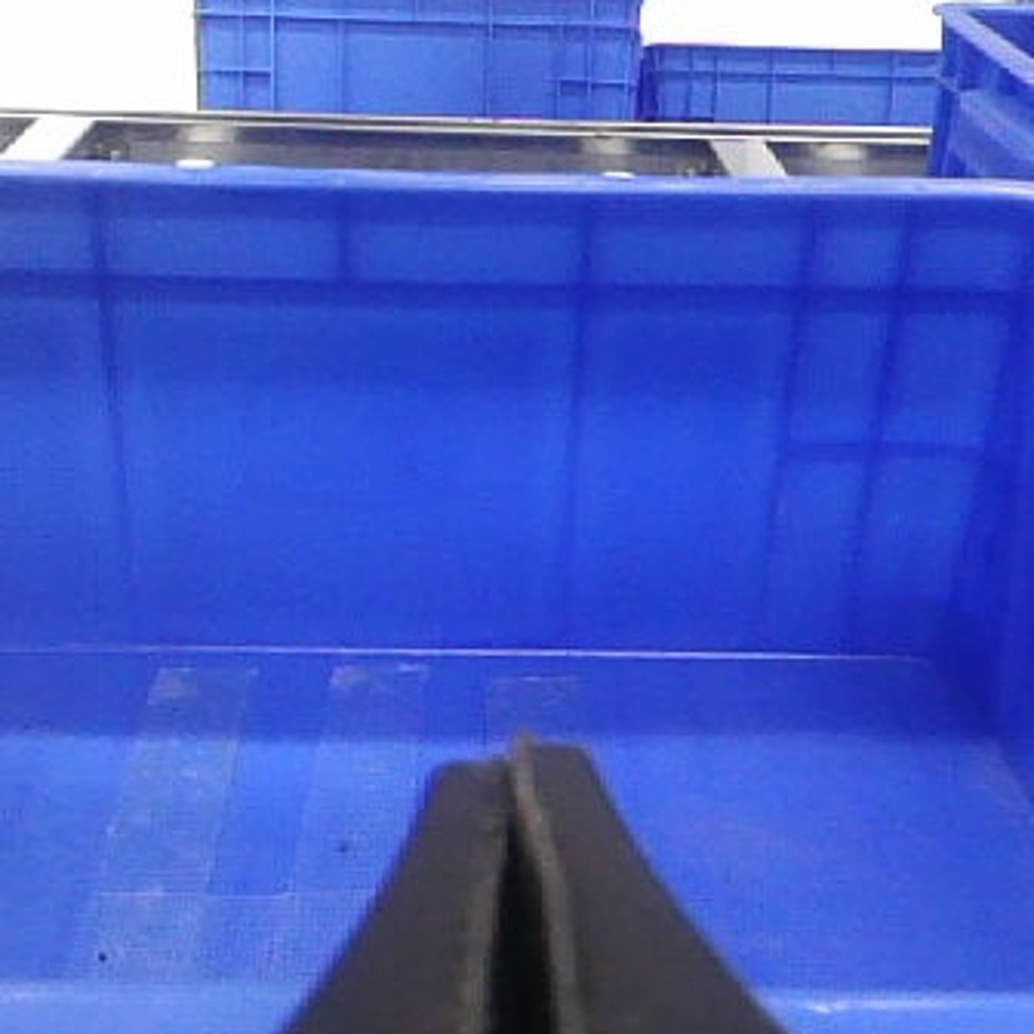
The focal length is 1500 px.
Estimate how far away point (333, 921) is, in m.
0.363
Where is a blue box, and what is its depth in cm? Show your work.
Location: (318, 50)
Edges: (199, 44), (636, 59)
Size in the image = √((636 − 199)² + (59 − 44)²) = 437 px
Actual size ≈ 32.7 cm
Distance from the camera = focal length × actual size / size in the image = 1500 × 32.7 / 437 = 112.2 cm
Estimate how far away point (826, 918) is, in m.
0.370
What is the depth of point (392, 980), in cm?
8.2
